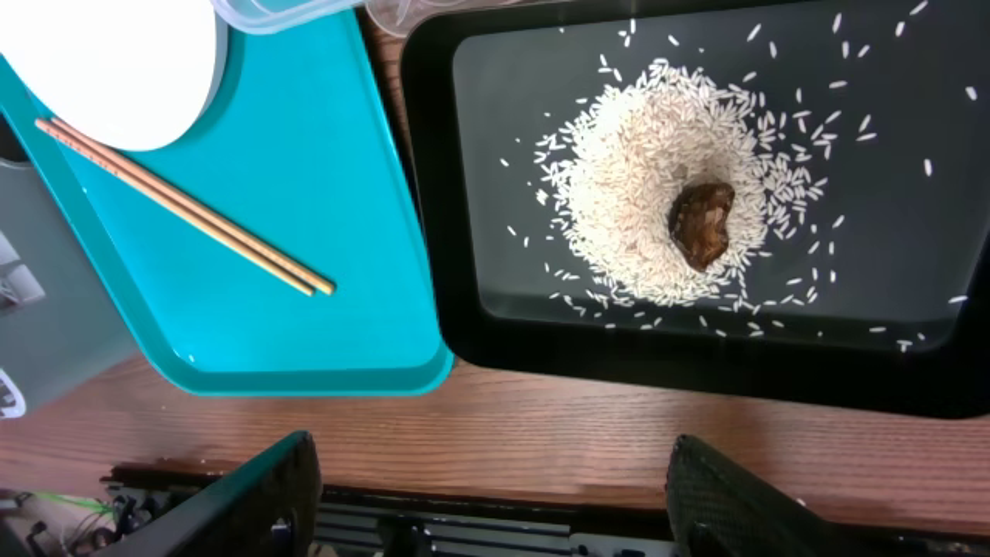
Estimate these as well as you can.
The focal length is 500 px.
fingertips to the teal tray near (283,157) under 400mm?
Yep

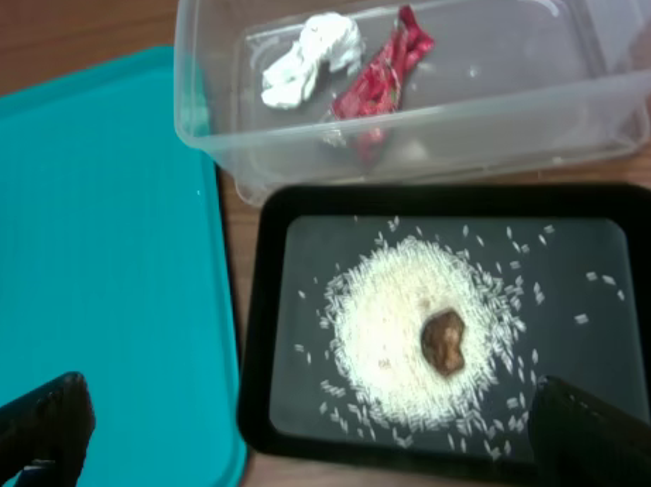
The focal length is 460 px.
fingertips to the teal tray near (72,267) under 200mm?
Nope

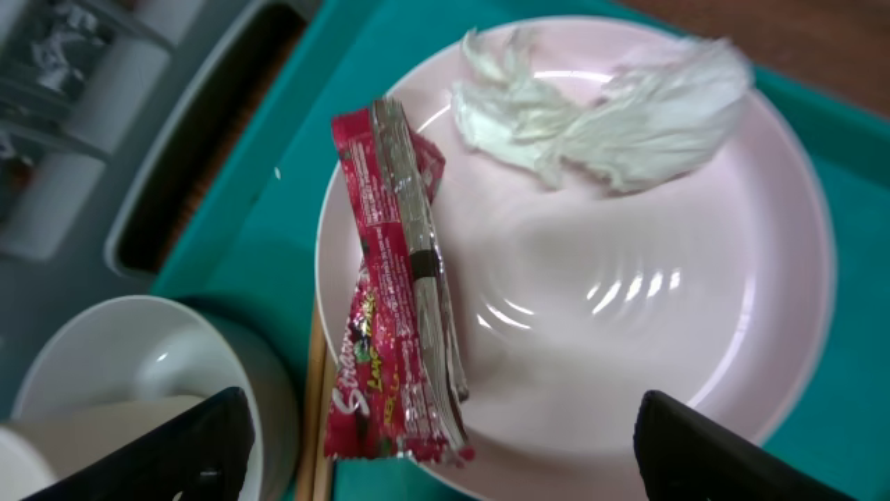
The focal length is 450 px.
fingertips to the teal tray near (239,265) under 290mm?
Yep

